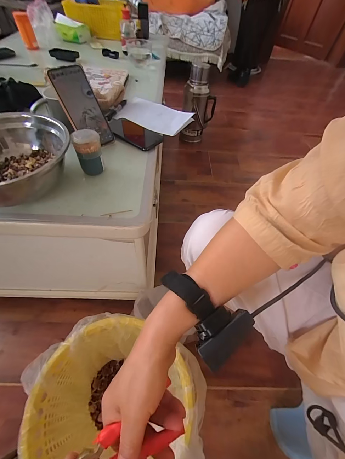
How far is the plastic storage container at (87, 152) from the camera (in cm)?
39.8
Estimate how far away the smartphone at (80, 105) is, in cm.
43.9
